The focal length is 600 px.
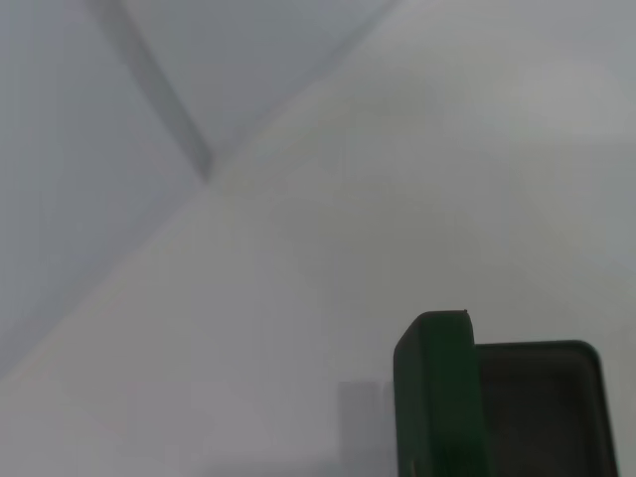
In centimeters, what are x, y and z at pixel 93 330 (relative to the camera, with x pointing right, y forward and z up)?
(-23.8, 66.7, -9.8)

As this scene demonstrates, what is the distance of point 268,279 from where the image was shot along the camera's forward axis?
2.134 feet

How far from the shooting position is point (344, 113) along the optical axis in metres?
0.72

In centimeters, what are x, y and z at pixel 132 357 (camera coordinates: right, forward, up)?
(-18.9, 64.3, -12.3)

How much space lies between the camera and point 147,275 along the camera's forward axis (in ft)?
2.23

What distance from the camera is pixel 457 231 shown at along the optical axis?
0.63 metres

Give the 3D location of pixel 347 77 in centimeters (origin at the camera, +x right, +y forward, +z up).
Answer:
(4.4, 73.8, 20.0)

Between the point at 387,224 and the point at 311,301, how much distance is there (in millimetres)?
117

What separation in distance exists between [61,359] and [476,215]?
1.542 ft

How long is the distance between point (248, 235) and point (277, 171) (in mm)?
86

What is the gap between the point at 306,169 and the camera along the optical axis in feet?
2.30

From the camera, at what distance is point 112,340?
65.7 cm

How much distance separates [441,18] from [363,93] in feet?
0.44

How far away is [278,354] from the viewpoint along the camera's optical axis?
61.2 cm

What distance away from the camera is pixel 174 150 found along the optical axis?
0.64 metres

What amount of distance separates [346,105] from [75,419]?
45.7 centimetres

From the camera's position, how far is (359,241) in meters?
0.65

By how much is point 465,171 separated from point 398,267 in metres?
0.13
